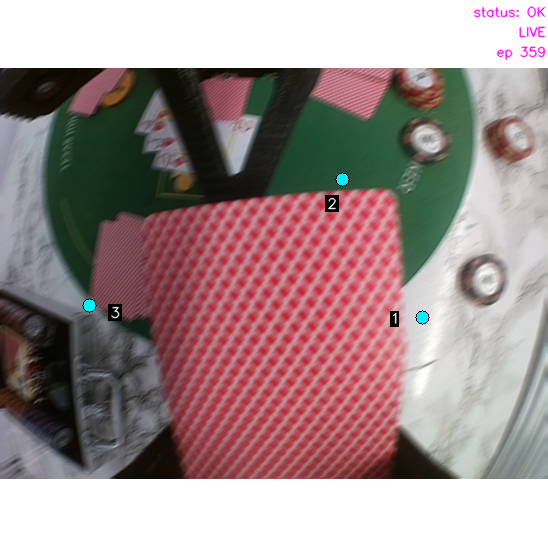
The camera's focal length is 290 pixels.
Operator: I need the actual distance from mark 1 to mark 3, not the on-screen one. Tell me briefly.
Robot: Somewhere around 321 mm.
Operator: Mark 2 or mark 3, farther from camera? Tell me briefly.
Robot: Mark 3 is the farther one.
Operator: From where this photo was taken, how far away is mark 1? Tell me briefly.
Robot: It's 210 mm away.
